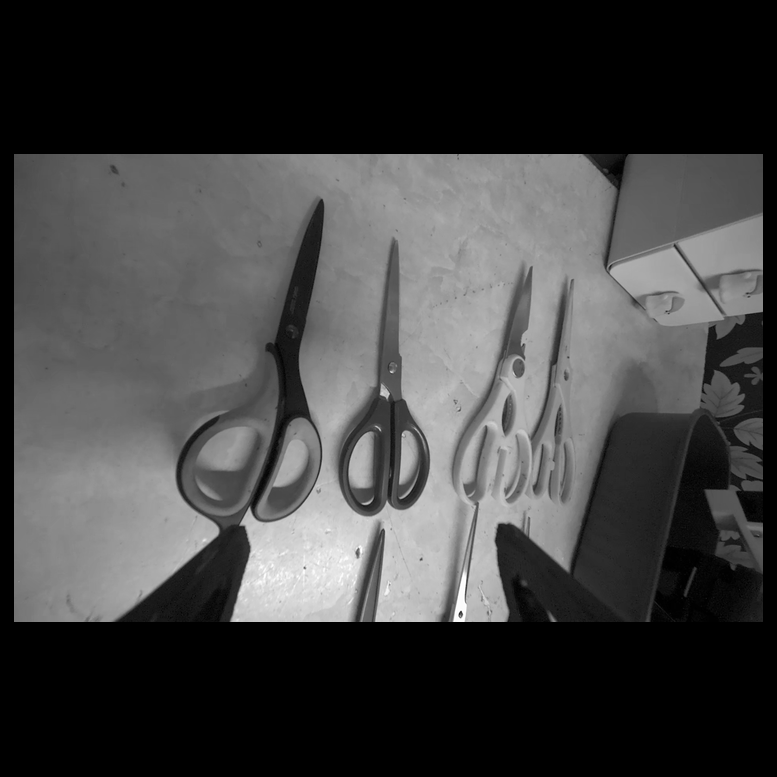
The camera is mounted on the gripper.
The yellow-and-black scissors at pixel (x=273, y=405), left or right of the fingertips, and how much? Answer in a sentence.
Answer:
The sideways correction needed to align the end effector with the yellow-and-black scissors at pixel (x=273, y=405) is 5.4 centimetres left.
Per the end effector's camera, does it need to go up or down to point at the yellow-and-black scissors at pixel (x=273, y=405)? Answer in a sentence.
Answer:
To point straight at the yellow-and-black scissors at pixel (x=273, y=405), the robot's hand shifts in its camera picture up.
